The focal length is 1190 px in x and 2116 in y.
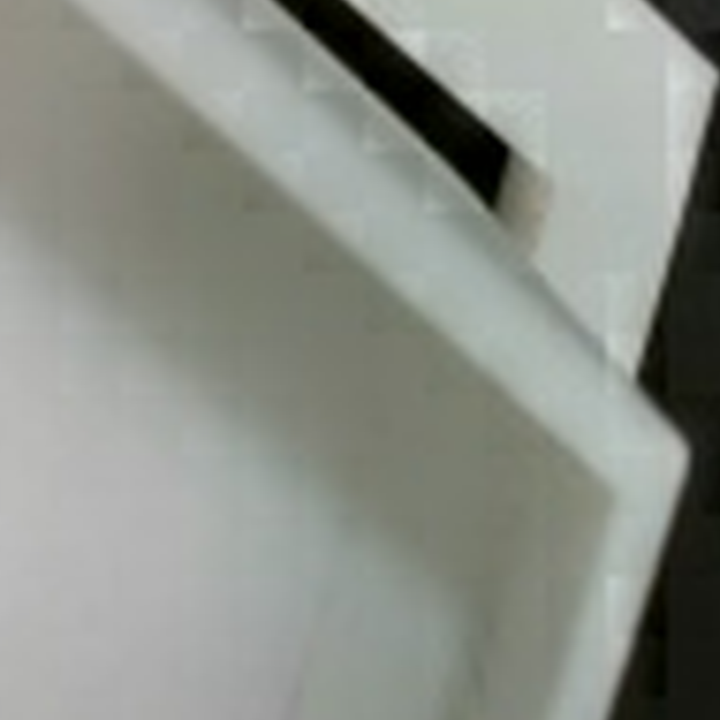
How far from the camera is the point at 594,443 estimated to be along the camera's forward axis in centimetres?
8.9

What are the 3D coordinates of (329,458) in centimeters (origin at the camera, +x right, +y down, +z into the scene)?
(-0.3, 0.5, 11.2)

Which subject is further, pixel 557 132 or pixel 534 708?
pixel 557 132

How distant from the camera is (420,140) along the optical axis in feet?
0.674

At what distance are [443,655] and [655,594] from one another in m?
0.117

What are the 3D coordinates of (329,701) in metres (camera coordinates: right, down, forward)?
(-0.003, 0.018, 0.114)

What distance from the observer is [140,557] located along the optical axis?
11.2 cm

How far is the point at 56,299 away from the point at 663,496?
0.179ft

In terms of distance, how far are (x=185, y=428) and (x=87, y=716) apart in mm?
18

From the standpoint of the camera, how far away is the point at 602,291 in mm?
181

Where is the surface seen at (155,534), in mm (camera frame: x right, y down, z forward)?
(-19, 9, 112)

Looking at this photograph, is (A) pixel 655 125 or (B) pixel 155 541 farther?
(A) pixel 655 125

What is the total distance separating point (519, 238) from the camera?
0.606 feet

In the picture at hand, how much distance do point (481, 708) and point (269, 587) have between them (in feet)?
0.070

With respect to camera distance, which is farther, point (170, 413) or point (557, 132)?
point (557, 132)

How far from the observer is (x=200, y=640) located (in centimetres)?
11.3

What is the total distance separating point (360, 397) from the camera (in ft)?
0.362

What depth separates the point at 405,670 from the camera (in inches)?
4.45

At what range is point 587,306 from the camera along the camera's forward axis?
18.1cm
